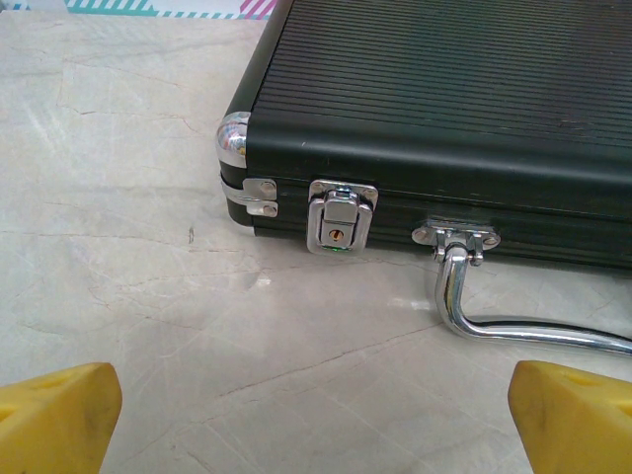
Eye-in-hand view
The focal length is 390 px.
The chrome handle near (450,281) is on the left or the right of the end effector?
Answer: right
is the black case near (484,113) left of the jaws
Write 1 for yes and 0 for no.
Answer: 0
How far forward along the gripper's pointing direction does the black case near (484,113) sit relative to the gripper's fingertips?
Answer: 9.6cm
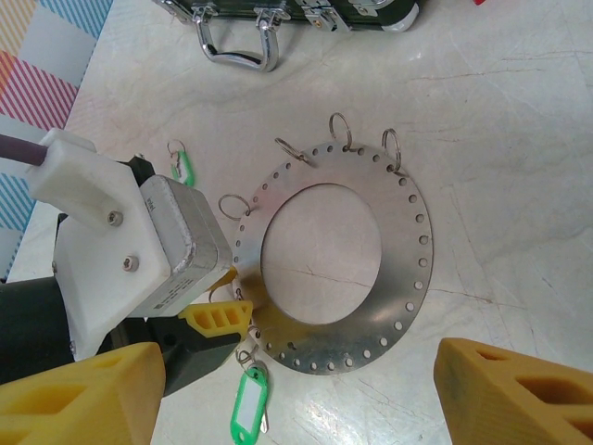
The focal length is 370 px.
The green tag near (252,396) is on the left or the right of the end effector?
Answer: left
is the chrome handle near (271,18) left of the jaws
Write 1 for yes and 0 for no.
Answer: 1
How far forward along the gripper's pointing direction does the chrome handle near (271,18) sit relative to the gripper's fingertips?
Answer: 22.2cm
